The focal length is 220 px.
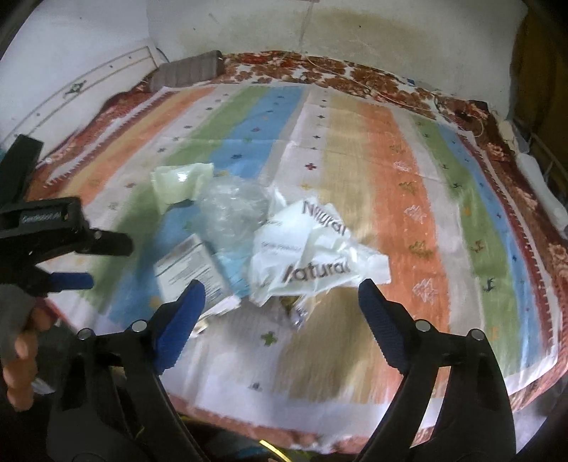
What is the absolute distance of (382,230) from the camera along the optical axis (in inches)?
11.70

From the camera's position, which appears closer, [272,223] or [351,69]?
[272,223]

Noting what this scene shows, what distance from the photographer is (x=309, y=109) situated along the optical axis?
0.544m

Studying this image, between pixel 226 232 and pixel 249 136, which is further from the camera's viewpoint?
pixel 249 136

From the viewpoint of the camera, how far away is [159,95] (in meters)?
0.722

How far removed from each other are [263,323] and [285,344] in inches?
1.29

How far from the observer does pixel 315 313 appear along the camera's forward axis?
22.0 cm

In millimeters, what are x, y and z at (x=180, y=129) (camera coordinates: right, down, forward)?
(-263, -248, 487)

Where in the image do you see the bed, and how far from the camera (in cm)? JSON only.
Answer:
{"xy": [355, 355], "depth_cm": 18.7}

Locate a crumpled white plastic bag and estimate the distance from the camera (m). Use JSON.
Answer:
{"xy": [312, 245], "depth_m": 0.207}

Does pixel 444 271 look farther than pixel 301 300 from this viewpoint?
Yes

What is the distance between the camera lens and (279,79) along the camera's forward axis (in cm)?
71.5

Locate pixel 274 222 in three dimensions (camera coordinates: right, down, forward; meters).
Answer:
(-0.006, -0.002, 0.176)

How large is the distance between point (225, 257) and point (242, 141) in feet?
0.949

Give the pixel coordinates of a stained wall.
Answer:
(355, 32)

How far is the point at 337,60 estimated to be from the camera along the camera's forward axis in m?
0.789

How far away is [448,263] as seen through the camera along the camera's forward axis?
260 mm

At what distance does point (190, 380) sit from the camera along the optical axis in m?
0.168

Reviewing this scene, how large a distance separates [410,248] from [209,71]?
3.413 feet

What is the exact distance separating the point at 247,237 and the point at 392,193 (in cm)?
26.4
